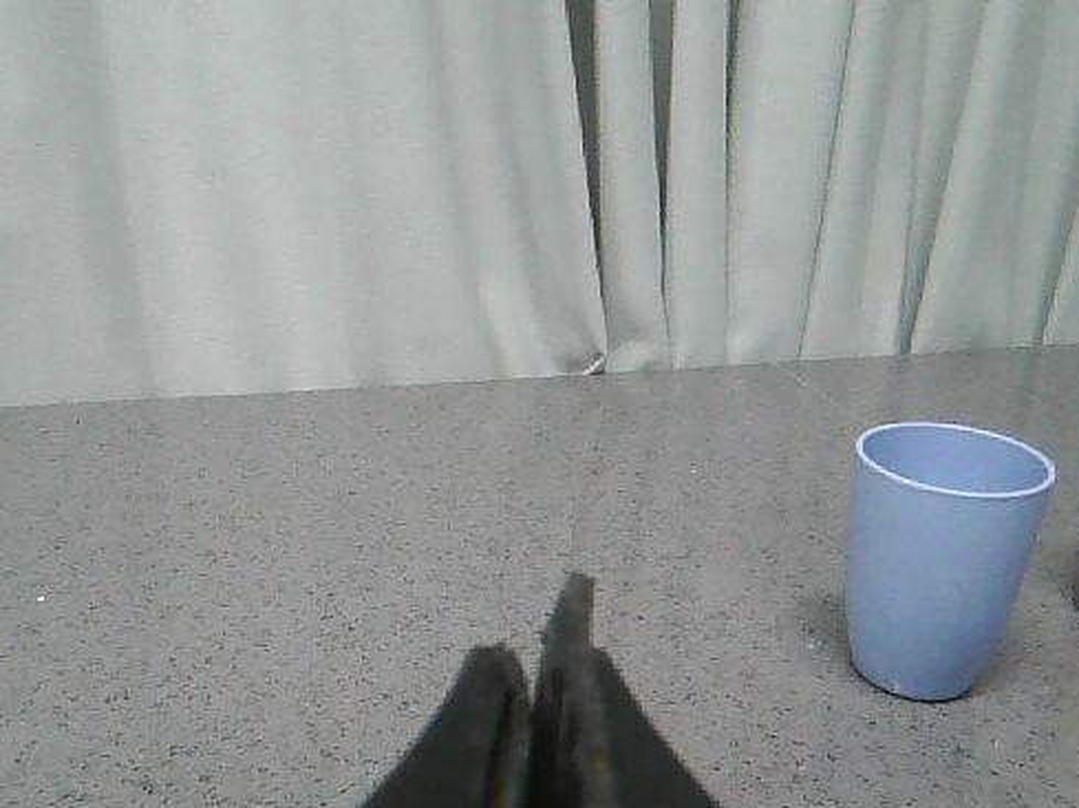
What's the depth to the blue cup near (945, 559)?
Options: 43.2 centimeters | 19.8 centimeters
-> 43.2 centimeters
